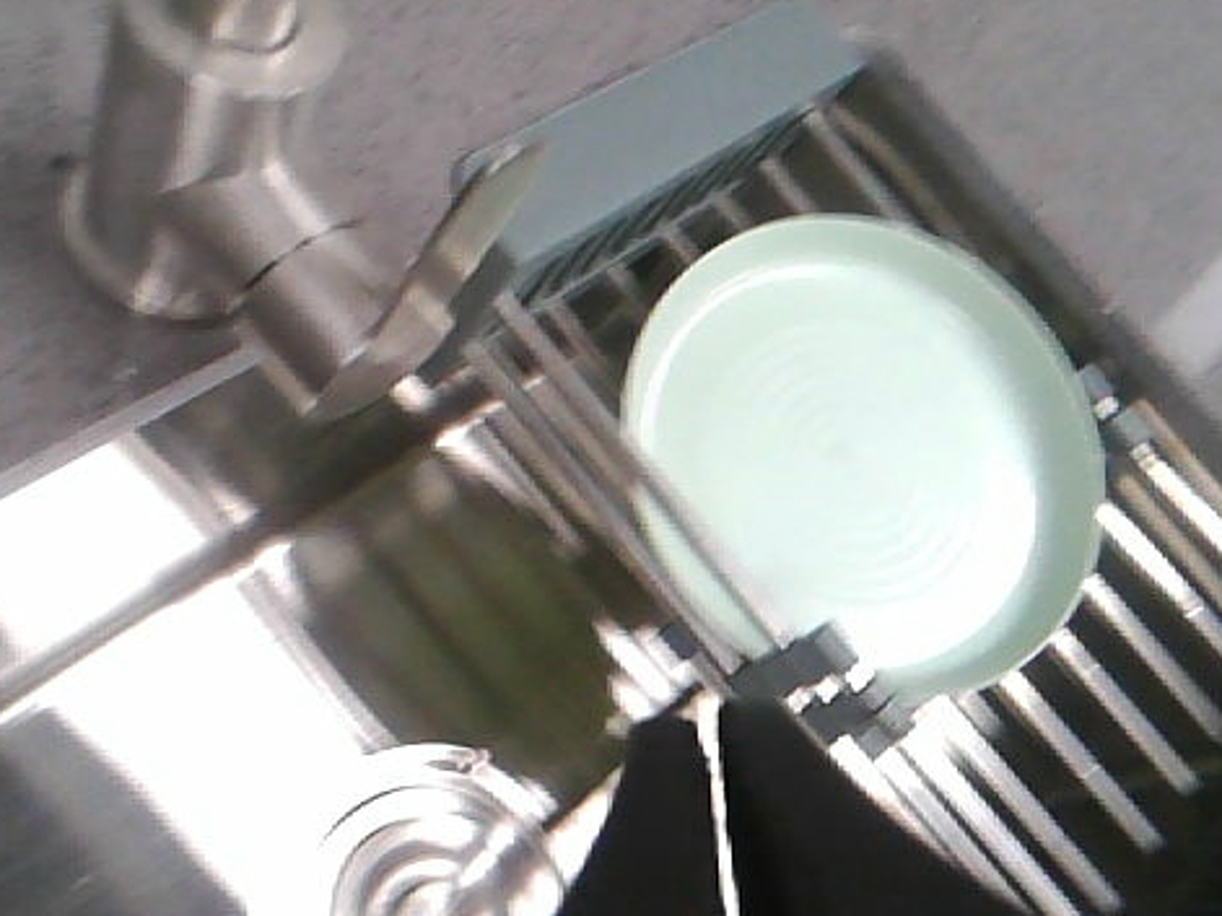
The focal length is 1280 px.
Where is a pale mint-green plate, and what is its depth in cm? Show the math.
Pixel: (867, 419)
Edge pixels: (722, 244), (1047, 635)
Apparent size = sqrt((1047 - 722)^2 + (635 - 244)^2) = 508 px
Physical size: about 17.7 cm
Depth = focal length * physical size / apparent size = 1280 * 17.7 / 508 = 44.6 cm
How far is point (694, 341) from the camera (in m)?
0.450
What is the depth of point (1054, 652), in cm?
48.1
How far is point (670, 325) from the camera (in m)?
0.441
